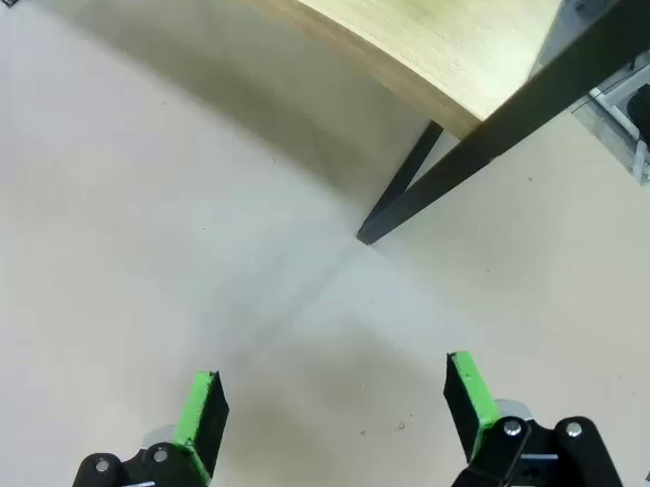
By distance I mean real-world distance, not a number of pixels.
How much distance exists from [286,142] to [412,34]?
0.169m

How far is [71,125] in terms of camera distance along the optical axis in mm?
251

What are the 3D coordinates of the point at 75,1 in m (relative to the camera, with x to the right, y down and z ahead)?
(-0.220, -0.215, 0.267)

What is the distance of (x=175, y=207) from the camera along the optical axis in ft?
0.829

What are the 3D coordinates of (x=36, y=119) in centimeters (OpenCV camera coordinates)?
(-22.0, -9.6, 24.7)

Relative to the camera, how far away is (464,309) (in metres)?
0.268

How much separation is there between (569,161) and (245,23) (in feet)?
0.951

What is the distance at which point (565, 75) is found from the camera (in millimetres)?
76

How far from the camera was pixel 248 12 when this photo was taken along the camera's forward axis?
0.284 metres

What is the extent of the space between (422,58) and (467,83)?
15 millimetres

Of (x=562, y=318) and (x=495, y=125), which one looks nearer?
(x=495, y=125)

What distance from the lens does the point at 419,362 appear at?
0.258 metres

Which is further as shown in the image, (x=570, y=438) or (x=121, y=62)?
(x=121, y=62)

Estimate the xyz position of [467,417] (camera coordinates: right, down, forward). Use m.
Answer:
(0.044, 0.054, 0.113)

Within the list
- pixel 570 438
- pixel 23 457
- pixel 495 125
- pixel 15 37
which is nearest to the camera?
pixel 570 438

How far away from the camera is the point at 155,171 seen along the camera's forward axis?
25.5 cm

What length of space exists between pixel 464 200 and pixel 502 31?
0.574ft

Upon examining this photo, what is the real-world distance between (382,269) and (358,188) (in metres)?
0.057

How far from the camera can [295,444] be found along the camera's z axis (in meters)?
0.238

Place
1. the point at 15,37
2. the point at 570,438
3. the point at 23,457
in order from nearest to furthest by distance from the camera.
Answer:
the point at 570,438 → the point at 23,457 → the point at 15,37

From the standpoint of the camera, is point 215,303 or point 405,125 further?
point 405,125

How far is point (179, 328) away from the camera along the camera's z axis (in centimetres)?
24.1

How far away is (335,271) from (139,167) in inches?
5.86
